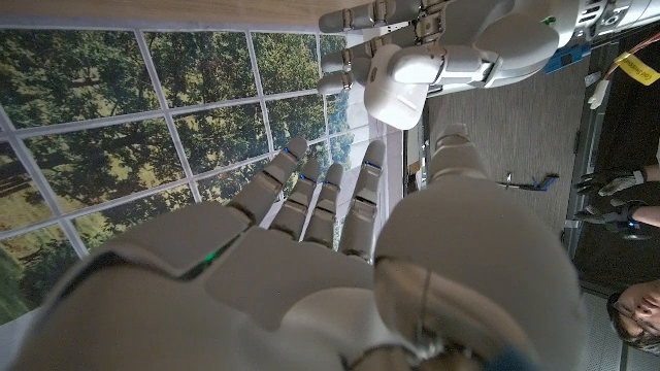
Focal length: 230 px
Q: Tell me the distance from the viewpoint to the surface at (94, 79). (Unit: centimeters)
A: roughly 38.6 centimeters
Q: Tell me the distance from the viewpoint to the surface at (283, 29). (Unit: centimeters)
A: roughly 55.9 centimeters
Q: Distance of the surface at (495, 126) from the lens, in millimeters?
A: roughly 1638 millimeters
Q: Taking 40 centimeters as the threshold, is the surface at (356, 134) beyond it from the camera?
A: yep
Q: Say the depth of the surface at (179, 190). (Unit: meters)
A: roughly 0.491 meters
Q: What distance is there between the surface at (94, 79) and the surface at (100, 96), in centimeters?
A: roughly 2.4 centimeters
